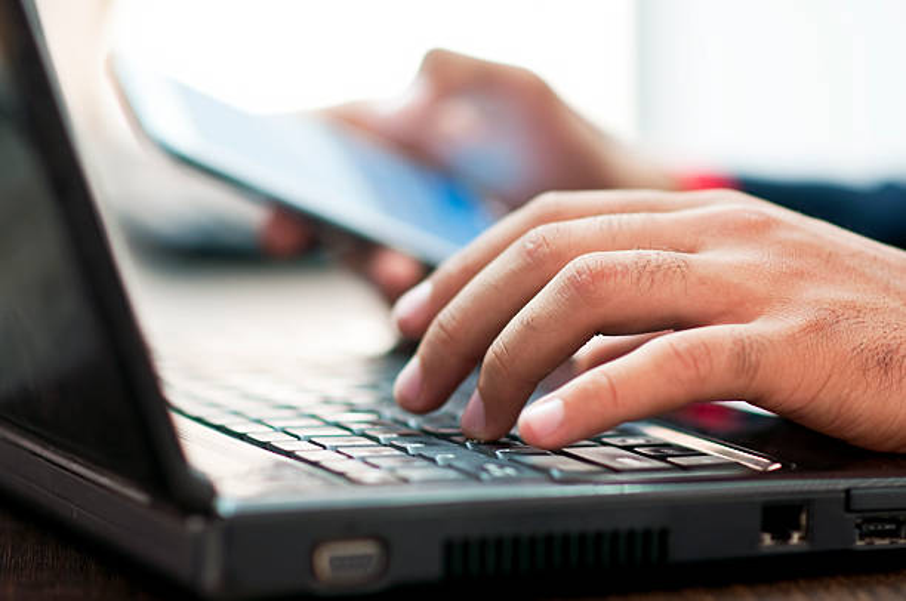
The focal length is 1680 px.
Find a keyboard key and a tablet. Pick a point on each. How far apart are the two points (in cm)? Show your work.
Keyboard key: at (618, 459), depth ≈ 38.4 cm
Tablet: at (308, 166), depth ≈ 64.0 cm
Offset in the image plane ≈ 12.7 cm
Depth offset = 64.0 - 38.4 = 25.6 cm
Straight-line distance = √(offset in the image plane² + depth offset²) = √(12.7² + 25.6²) = 28.6 cm
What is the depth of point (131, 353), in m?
0.340
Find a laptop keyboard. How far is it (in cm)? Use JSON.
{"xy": [401, 438], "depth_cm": 40.0}
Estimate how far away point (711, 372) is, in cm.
38.3
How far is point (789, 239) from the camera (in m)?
0.429
